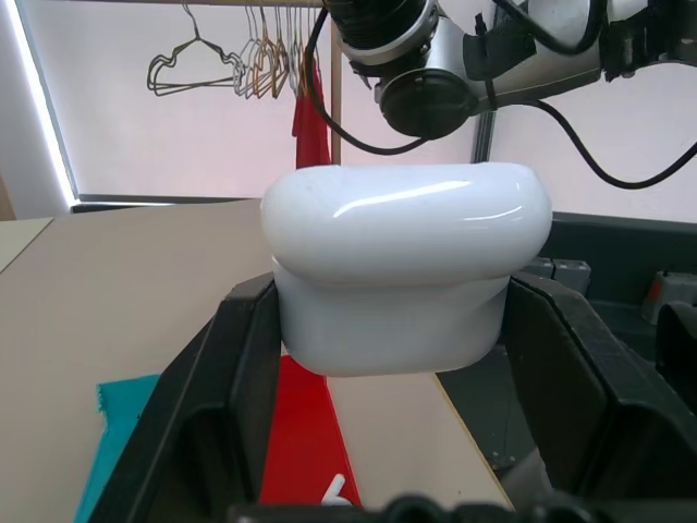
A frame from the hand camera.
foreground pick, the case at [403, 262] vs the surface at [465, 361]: The case at [403, 262]
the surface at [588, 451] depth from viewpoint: 63 millimeters
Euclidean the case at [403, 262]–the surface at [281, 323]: 35 millimeters
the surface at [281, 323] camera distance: 96 millimeters
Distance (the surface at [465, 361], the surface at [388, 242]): 39 millimeters
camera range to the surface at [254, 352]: 73 millimeters
